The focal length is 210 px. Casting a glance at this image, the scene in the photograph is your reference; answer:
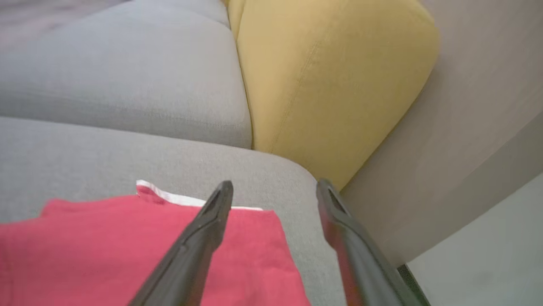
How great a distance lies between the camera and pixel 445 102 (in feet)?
1.370

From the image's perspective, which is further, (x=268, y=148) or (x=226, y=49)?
(x=226, y=49)

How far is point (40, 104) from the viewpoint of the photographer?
0.355 m

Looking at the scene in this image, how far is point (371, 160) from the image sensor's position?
567 millimetres

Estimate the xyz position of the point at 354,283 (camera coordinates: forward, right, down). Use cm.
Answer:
(6.3, 2.5, 3.5)

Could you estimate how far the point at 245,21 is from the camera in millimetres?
1011

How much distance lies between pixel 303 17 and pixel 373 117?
0.814ft

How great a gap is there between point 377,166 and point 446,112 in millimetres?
189

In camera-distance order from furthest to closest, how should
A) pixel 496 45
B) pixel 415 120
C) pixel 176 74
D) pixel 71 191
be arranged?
pixel 176 74
pixel 415 120
pixel 496 45
pixel 71 191

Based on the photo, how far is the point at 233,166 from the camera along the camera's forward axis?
346 mm

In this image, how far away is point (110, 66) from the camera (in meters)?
0.455

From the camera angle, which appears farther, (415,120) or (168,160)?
(415,120)

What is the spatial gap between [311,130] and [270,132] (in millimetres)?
97

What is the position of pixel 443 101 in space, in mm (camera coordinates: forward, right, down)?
(422, 355, -141)

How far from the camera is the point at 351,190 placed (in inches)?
24.50

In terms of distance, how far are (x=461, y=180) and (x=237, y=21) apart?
1.386 metres

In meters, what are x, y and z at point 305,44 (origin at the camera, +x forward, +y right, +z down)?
(0.380, 0.061, -0.229)

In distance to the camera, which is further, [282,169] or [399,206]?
[399,206]

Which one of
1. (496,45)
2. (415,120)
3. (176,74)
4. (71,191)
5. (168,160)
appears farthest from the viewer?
(176,74)

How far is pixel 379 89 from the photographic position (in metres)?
0.410

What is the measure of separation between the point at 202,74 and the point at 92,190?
0.480m

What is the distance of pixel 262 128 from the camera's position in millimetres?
514

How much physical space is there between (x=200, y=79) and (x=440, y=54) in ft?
1.872
